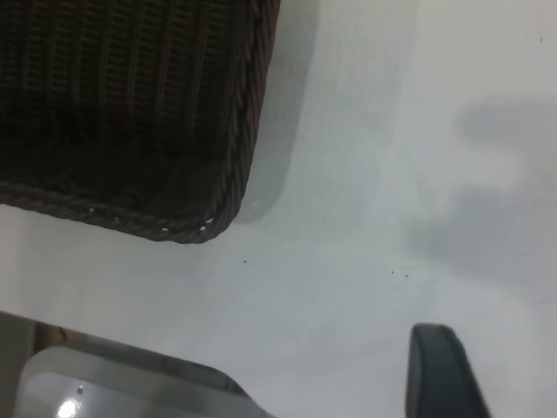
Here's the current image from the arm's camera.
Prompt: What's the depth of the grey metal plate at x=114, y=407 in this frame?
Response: approx. 88.6 centimetres

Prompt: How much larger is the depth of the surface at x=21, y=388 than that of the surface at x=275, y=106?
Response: approx. 47.5 centimetres

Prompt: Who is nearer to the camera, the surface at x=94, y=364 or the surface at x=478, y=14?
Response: the surface at x=478, y=14

